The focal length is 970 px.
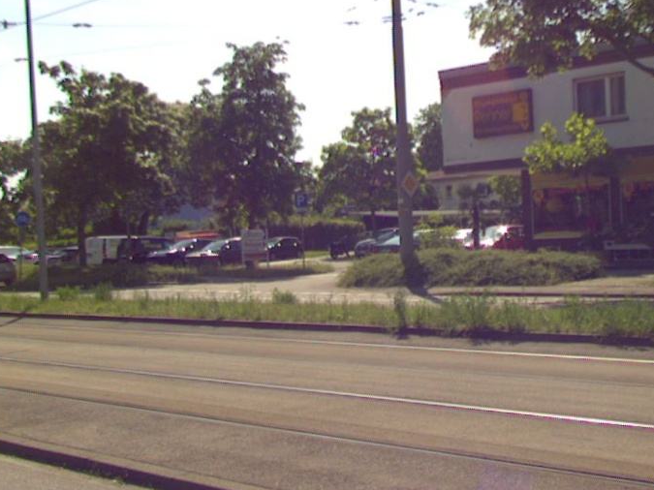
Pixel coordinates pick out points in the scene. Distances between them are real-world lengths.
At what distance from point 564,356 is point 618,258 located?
73.3 ft

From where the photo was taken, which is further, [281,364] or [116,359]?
[116,359]

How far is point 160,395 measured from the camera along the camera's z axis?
32.5ft

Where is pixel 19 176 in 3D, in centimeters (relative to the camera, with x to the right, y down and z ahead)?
(-1319, -285, 4242)

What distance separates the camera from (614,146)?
30.0m

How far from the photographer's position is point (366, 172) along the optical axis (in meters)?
59.7

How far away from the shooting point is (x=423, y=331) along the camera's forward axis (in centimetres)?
1335

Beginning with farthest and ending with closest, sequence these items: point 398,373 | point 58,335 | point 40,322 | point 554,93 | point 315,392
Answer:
point 554,93, point 40,322, point 58,335, point 398,373, point 315,392

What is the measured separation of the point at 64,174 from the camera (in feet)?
138

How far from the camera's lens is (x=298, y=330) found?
15097 mm

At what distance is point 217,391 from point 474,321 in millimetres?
4273

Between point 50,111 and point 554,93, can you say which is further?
point 50,111

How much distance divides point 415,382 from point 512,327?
10.3 ft

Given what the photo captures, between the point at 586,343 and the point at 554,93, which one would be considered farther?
the point at 554,93

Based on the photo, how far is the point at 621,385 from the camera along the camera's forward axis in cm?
882

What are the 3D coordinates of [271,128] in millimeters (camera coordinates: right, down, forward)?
(-2394, -5002, 42948)

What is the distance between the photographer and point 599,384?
9055 millimetres

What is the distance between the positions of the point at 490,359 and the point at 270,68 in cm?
3122

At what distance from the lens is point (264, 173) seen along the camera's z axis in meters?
41.6

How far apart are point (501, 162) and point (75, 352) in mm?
21311

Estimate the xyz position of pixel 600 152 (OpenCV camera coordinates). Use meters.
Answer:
(7.90, -2.60, 27.52)

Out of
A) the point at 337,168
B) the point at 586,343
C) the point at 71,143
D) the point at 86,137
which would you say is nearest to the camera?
the point at 586,343

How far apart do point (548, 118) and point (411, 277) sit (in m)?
8.84
